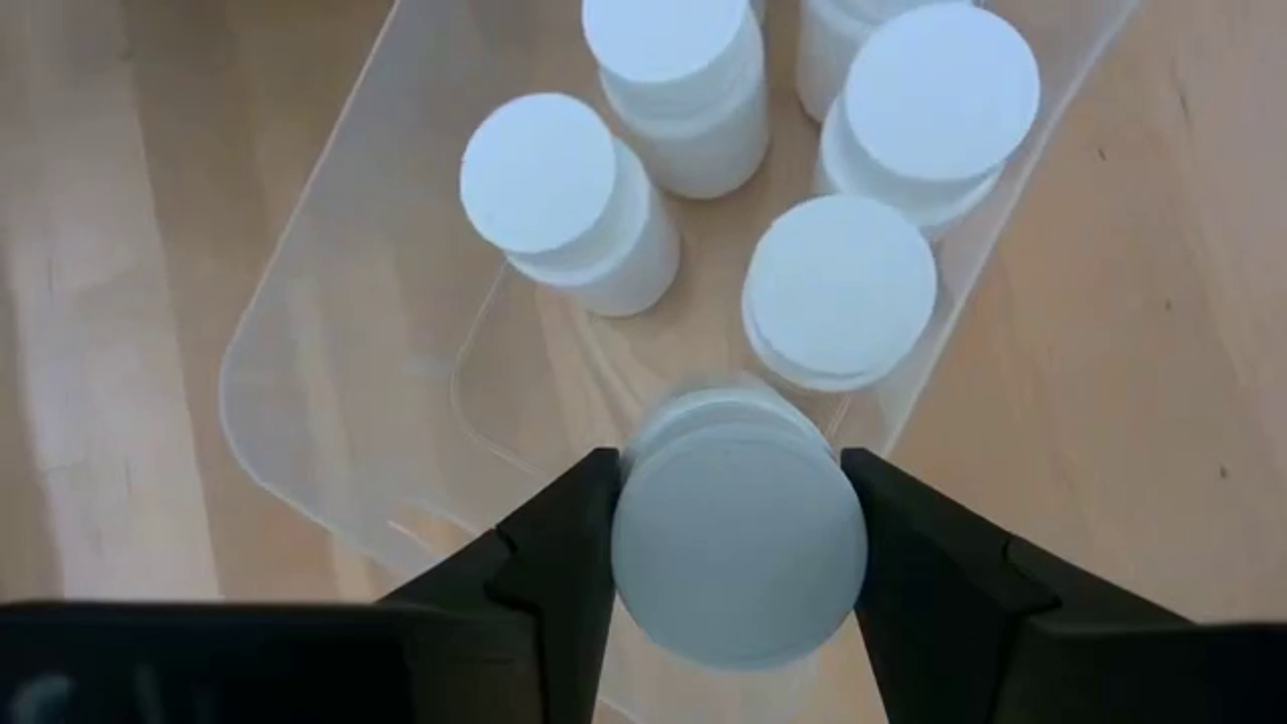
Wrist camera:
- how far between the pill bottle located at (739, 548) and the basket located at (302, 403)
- 19.3 centimetres.
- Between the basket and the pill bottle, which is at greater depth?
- The basket.
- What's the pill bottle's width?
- 3.4 centimetres.
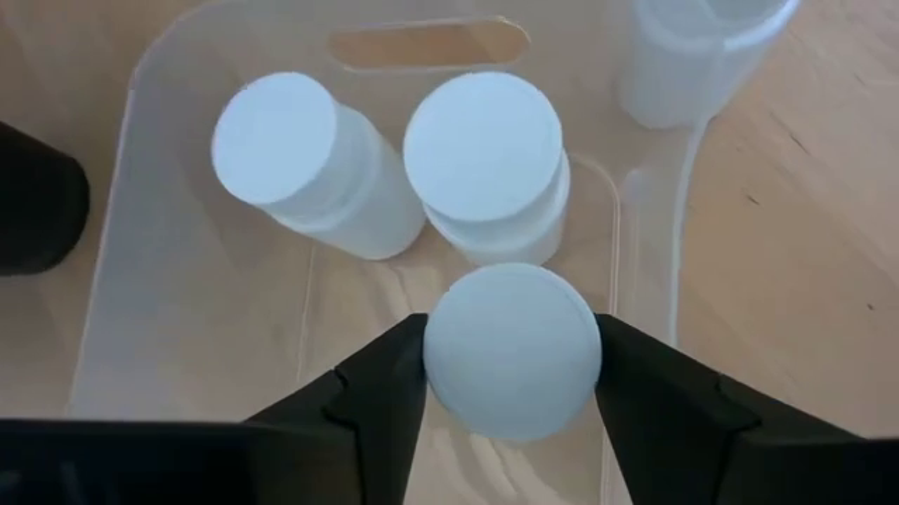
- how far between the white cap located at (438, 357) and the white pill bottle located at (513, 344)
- 1.6 centimetres.
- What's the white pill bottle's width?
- 3.6 centimetres.
